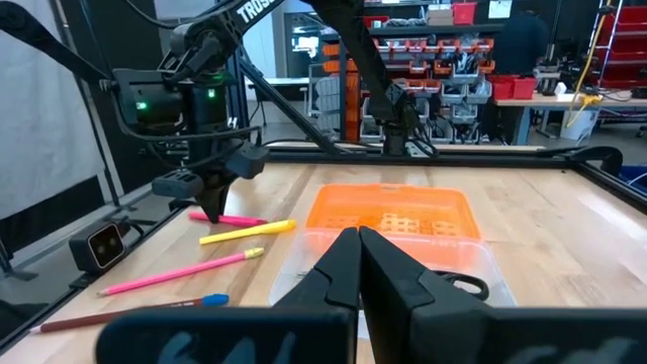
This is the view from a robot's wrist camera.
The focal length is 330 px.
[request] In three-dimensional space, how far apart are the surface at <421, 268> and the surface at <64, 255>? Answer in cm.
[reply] Around 256.3 centimeters
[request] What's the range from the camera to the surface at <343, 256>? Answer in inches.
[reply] Around 3.2 inches
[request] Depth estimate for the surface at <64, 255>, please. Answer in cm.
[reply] Around 200.1 centimeters
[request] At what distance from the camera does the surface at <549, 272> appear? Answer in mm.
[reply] Around 372 millimeters
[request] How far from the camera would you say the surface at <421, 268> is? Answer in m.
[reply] Around 0.074 meters
